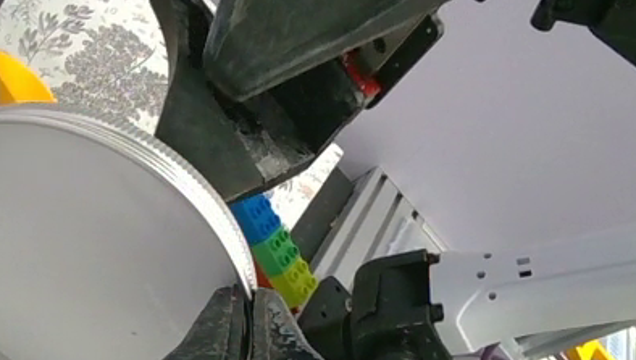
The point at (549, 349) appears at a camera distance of 81.4 centimetres.
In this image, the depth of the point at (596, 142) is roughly 75.4 centimetres.
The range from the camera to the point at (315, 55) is 16.7 centimetres.
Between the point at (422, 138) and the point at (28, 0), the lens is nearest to the point at (28, 0).
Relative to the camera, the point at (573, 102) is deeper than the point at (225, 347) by 63.9 centimetres.
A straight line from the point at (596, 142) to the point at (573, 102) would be 5.1 centimetres long.
